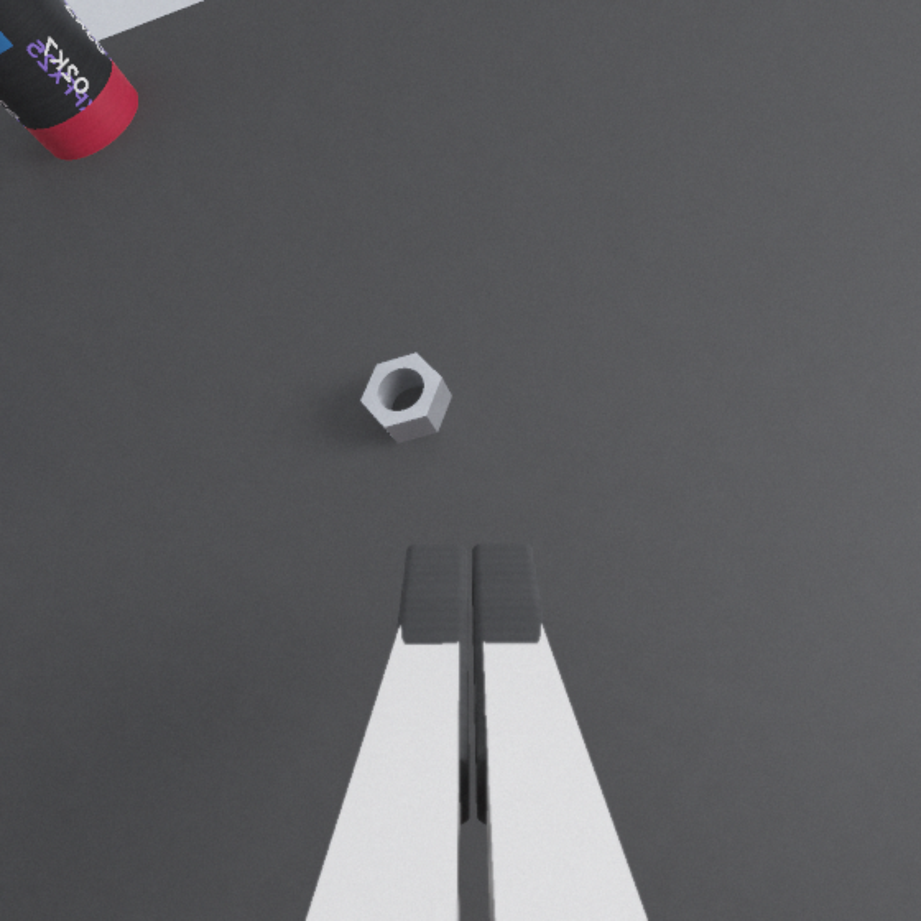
Q: Robot, is the nut under 5 inches from your finger tips? Return a boolean.
A: true
Q: The gripper must shift which way to line up with the spot at x=273, y=675, left or right?
A: left
Q: Tell me whether the spot at x=573, y=86 or the spot at x=267, y=647 is closer to the end effector's fingertips.
A: the spot at x=267, y=647
